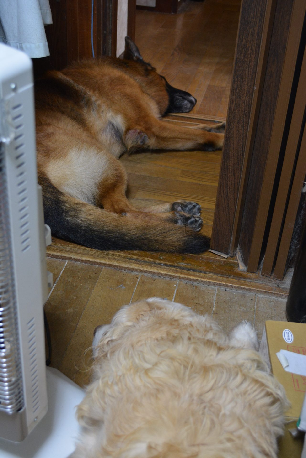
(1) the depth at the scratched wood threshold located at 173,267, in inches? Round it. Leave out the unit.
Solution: 60
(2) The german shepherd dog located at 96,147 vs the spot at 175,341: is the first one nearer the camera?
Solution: No.
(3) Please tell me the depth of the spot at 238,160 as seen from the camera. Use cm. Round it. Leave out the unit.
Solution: 145
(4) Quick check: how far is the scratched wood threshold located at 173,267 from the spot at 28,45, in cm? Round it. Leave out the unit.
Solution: 67
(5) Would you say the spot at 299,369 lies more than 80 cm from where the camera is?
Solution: Yes.
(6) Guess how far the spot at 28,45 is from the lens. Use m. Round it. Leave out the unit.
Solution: 1.59
